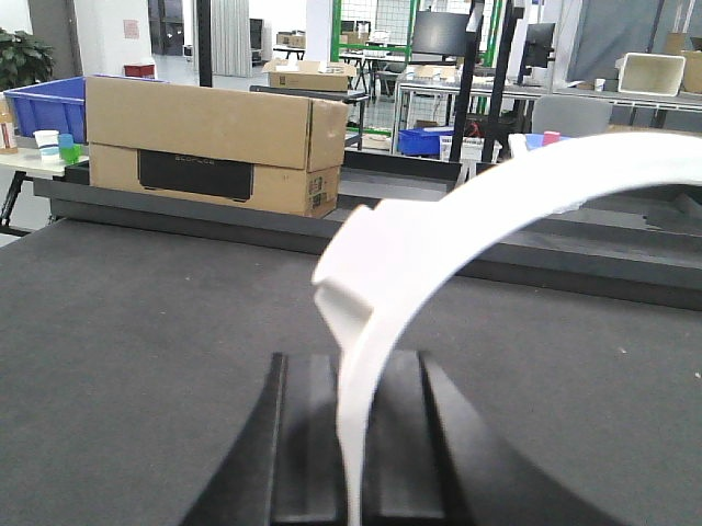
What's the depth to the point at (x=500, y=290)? 92.9 cm.
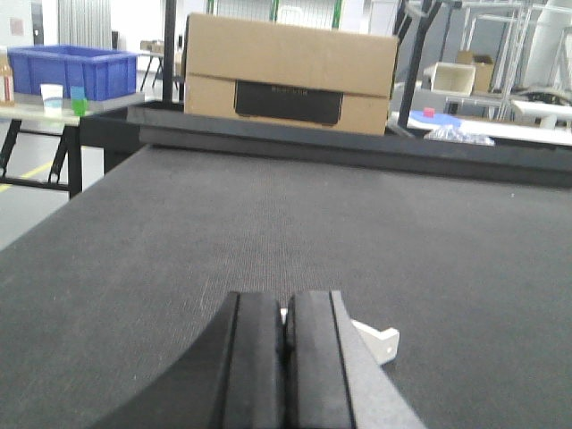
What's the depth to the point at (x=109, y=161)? 131.7 cm.
